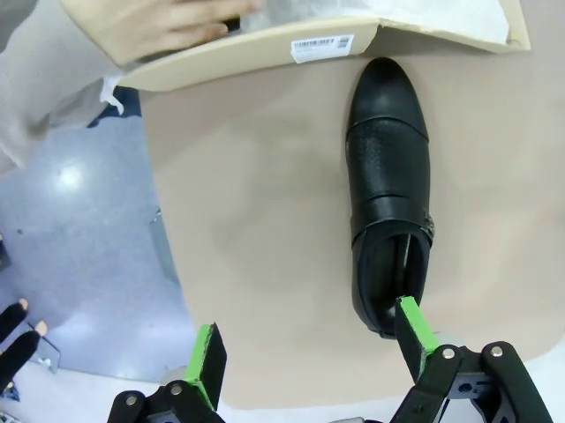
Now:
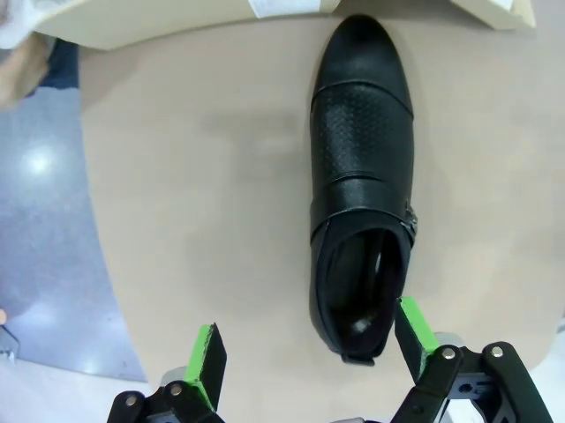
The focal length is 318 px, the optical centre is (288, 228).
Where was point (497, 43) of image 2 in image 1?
[498, 67]
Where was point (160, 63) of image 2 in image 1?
[217, 103]
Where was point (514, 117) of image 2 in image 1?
[515, 131]
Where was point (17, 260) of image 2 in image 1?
[56, 273]
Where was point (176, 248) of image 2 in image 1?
[238, 255]
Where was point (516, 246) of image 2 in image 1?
[524, 241]
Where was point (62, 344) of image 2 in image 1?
[103, 351]
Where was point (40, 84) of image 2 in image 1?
[101, 114]
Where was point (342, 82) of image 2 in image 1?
[370, 118]
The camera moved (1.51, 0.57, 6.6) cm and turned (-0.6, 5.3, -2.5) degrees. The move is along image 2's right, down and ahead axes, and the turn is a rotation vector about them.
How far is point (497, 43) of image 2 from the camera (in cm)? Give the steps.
Same point in image 1: (498, 67)
Lens distortion: too large to triangulate
Depth by eye ≈ 23.1 cm
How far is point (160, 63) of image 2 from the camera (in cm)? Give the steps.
Same point in image 1: (217, 103)
Lens distortion: too large to triangulate
Depth by eye ≈ 24.3 cm
